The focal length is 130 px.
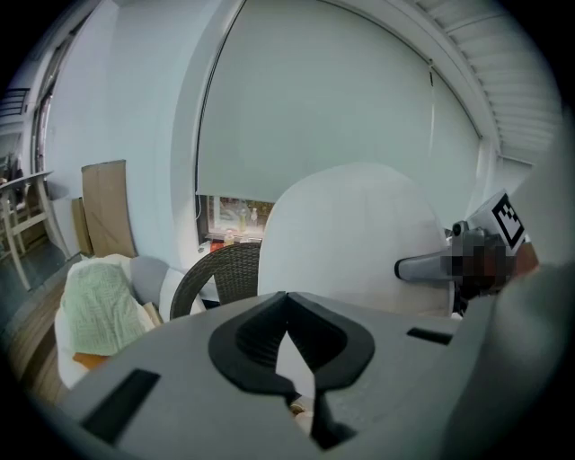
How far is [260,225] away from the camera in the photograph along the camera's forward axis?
1.280m

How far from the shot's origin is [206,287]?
2.496 feet

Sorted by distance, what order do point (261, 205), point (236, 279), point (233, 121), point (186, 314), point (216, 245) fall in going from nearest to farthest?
1. point (186, 314)
2. point (236, 279)
3. point (233, 121)
4. point (216, 245)
5. point (261, 205)

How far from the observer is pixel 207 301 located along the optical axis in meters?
0.805

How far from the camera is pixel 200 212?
0.835 m

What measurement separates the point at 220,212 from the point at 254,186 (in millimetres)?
603

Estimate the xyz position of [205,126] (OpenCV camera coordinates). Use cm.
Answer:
(-46.0, -57.1, 58.2)

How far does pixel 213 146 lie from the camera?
63.4 cm

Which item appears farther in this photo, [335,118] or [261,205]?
[261,205]

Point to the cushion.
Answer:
(359, 234)

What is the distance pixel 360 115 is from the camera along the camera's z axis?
0.649 meters

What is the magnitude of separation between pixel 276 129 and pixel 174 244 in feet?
2.744

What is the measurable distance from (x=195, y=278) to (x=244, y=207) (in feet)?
2.902

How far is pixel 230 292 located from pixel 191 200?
0.592 metres

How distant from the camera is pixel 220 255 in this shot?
471 mm

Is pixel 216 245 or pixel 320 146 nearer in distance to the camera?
pixel 320 146

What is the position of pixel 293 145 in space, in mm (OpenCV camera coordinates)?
(31, -466, 690)

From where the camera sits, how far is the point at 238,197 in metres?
0.758
